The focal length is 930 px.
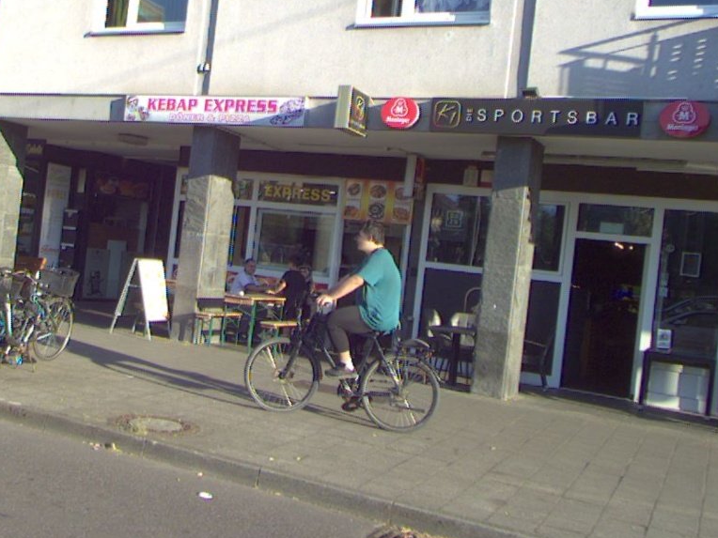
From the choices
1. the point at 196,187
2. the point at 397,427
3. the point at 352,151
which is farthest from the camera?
the point at 352,151

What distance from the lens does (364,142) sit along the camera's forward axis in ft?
44.7

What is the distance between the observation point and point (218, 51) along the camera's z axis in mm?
13211

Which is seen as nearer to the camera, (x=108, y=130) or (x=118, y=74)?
(x=118, y=74)

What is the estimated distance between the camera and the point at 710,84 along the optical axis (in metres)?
11.0

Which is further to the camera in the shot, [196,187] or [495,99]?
[196,187]

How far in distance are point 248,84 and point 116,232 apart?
7347mm

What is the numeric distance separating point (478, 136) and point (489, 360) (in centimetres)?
269

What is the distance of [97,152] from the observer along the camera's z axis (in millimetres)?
18176

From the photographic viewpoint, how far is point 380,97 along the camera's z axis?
12.3 meters

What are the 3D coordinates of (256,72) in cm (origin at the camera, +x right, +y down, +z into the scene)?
(-146, -266, 1299)

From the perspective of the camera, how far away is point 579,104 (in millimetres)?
11337

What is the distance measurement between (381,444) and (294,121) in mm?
5673

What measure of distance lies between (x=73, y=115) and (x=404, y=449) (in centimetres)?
861

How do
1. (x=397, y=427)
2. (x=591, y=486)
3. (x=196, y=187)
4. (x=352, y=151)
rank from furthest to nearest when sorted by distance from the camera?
(x=352, y=151), (x=196, y=187), (x=397, y=427), (x=591, y=486)

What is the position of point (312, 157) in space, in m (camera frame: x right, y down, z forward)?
(-0.79, -1.78, 15.40)

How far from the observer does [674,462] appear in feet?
31.0

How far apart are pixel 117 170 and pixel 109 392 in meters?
10.8

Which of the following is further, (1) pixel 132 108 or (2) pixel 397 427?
(1) pixel 132 108

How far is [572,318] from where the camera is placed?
1446cm

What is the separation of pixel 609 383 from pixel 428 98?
21.7 feet

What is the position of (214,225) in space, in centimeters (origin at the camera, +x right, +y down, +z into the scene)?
(-214, -61, 1357)

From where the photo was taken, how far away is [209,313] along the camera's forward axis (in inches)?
523
